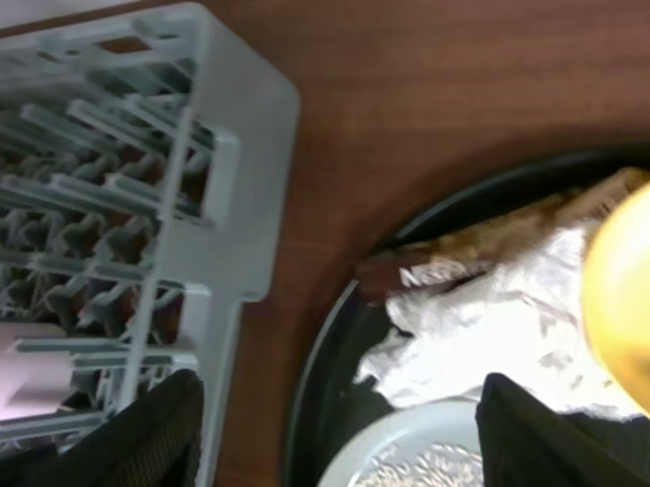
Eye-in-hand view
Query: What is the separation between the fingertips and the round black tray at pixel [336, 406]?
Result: Approximately 21.6 cm.
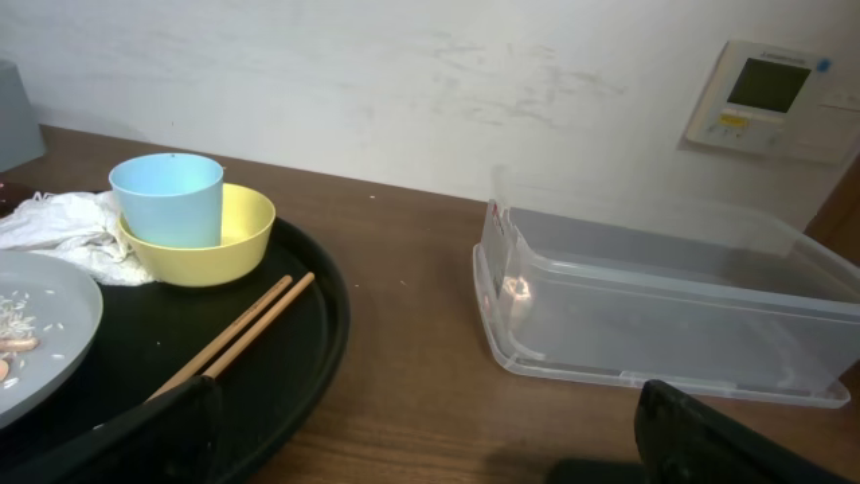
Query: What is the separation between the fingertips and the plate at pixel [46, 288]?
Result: Approximately 35.9 cm.
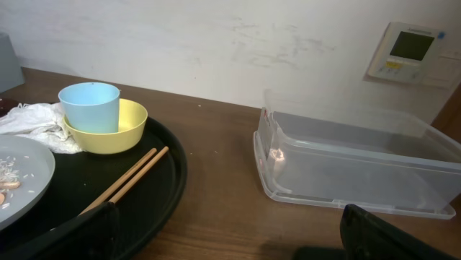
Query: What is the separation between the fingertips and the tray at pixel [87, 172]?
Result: Approximately 30.2 cm.
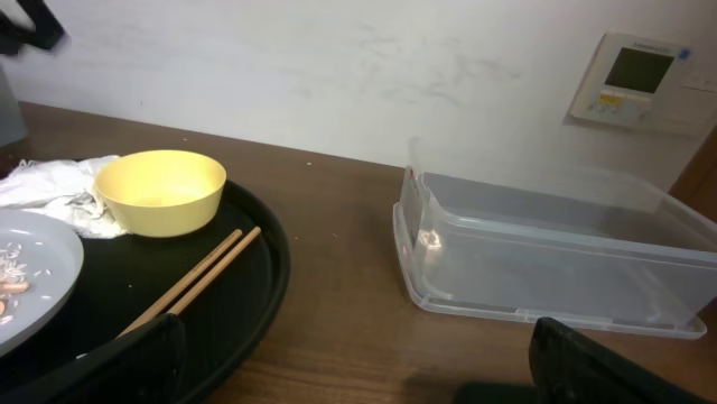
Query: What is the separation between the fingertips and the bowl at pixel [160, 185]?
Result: Approximately 38.9 cm.
